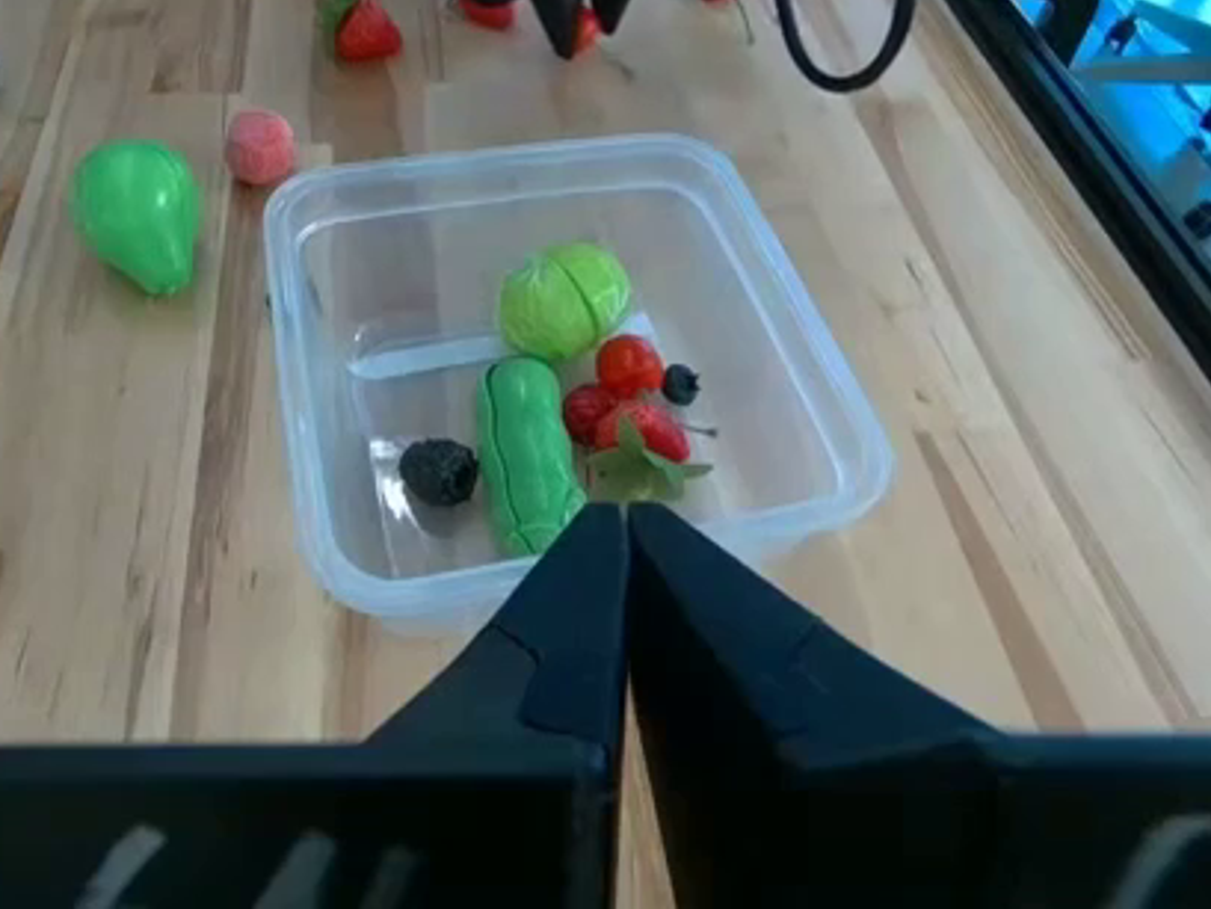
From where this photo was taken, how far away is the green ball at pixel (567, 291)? 357 millimeters.
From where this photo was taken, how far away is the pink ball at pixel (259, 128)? 416 millimeters.
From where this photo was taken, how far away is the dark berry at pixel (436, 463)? 324 millimeters.
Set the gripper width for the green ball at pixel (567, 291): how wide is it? 51 millimeters.
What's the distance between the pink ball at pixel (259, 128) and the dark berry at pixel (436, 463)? 187 millimeters.
